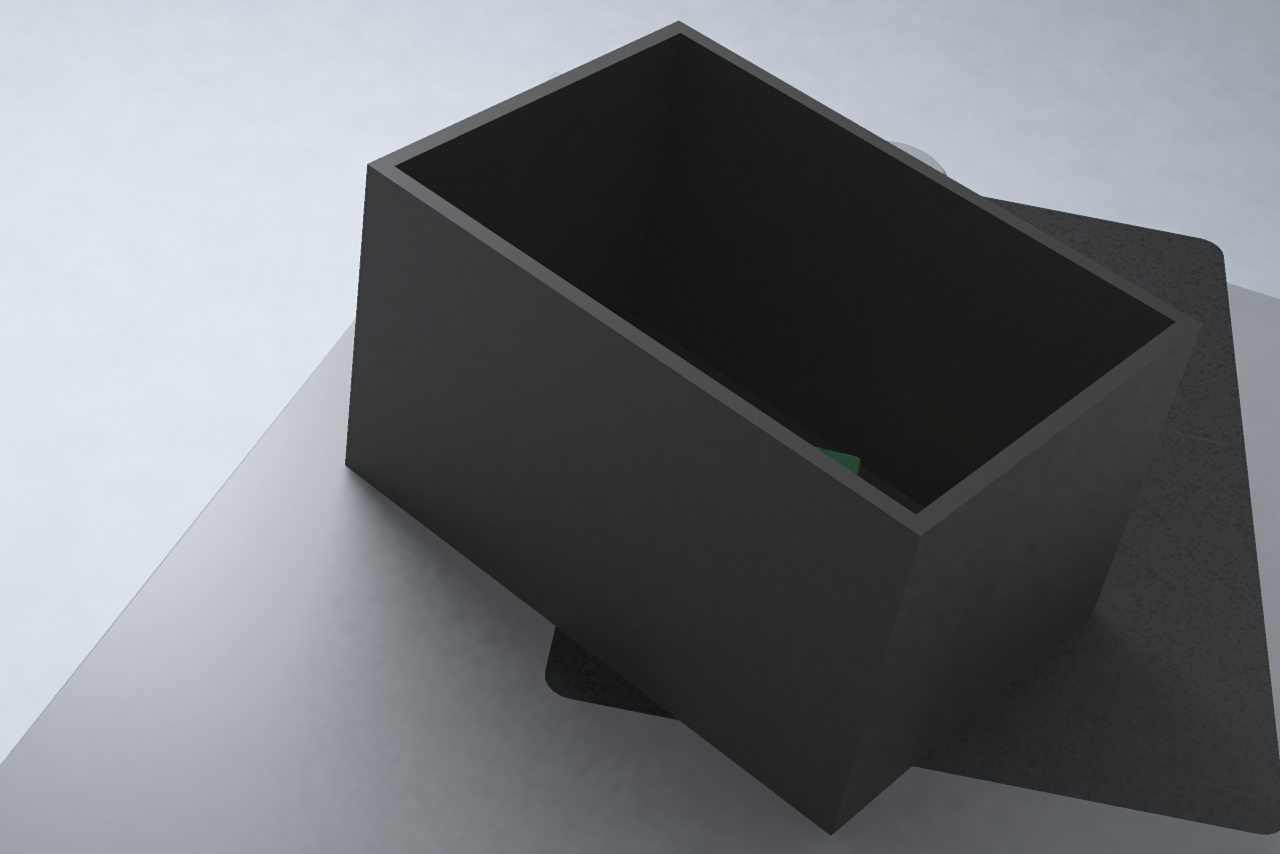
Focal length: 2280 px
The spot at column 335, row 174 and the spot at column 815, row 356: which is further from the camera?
the spot at column 335, row 174
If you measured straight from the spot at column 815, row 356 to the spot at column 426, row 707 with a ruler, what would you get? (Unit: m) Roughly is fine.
0.4 metres
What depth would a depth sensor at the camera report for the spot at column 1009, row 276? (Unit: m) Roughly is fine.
1.3 metres
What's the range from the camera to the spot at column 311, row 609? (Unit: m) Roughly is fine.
1.3 metres
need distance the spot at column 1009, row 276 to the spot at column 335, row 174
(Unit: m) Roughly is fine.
1.5 metres
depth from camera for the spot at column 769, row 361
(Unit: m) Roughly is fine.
1.5 metres
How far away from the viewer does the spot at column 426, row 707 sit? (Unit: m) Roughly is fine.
1.2 metres
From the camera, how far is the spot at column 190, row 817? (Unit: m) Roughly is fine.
1.2 metres
